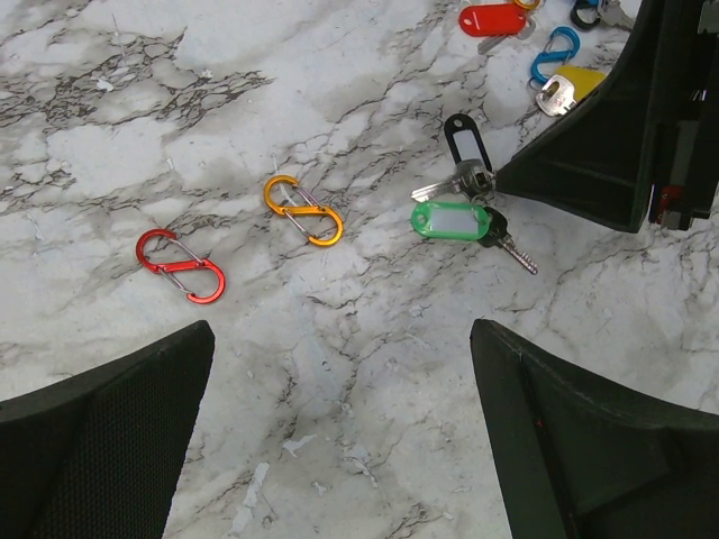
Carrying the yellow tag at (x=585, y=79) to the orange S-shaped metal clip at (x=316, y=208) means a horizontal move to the left in the frame.
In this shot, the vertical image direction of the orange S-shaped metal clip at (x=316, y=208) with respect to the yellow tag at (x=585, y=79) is down.
